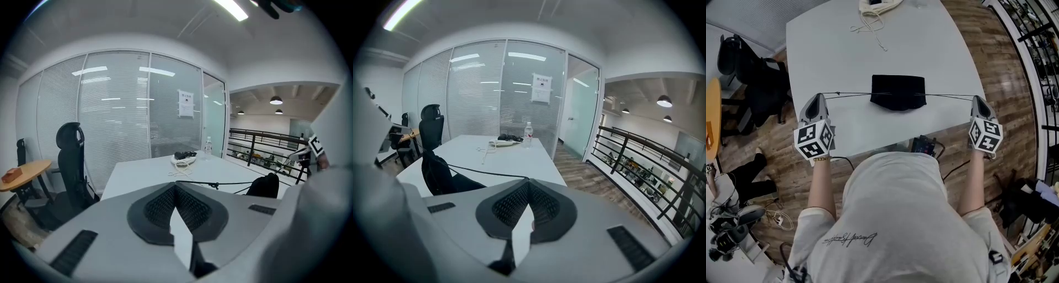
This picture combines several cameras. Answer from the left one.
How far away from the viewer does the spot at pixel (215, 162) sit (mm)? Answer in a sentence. From the viewpoint of this photo, the spot at pixel (215, 162) is 712 millimeters away.
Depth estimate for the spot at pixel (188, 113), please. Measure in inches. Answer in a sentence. From where the picture was taken, the spot at pixel (188, 113) is about 58.3 inches away.
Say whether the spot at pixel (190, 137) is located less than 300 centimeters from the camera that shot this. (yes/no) Yes
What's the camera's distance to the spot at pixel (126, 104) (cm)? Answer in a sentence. Measured from the camera, the spot at pixel (126, 104) is 102.9 centimeters away.
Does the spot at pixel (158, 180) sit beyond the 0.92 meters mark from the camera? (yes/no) No
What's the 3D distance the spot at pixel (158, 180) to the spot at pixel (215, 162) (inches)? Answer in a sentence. Going straight from the spot at pixel (158, 180) to the spot at pixel (215, 162) covers 21.0 inches.
